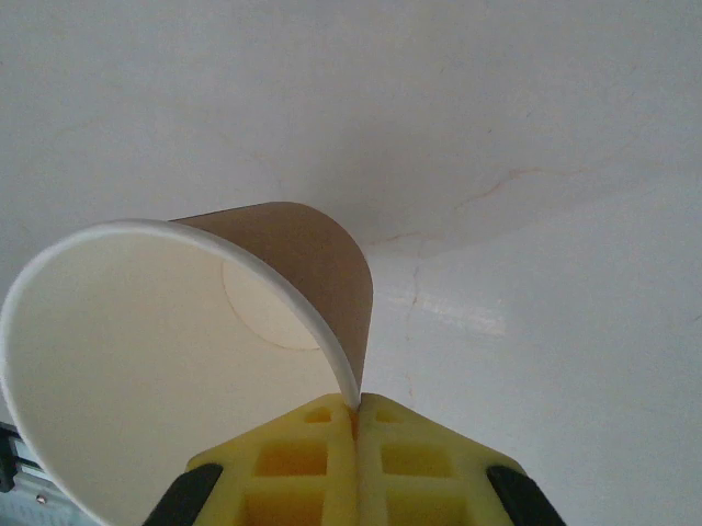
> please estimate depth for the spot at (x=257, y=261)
The depth is 3.1 inches.
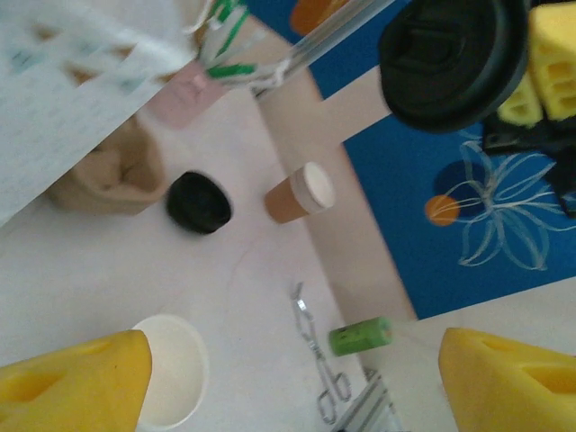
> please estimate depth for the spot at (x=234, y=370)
The depth is 18.1 inches.
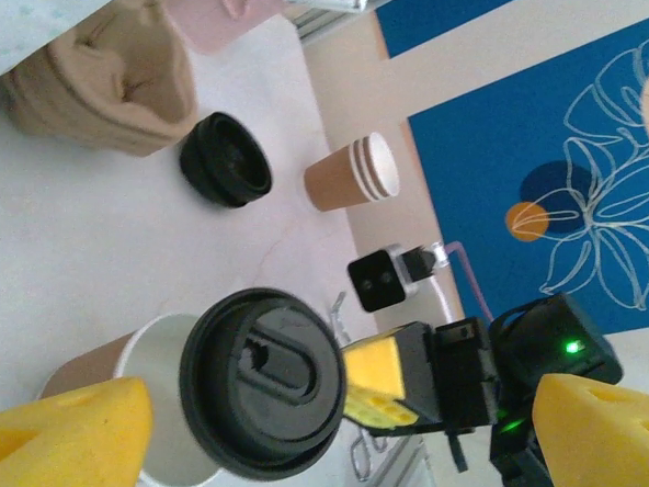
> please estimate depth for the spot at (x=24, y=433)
The depth is 2.9 inches.
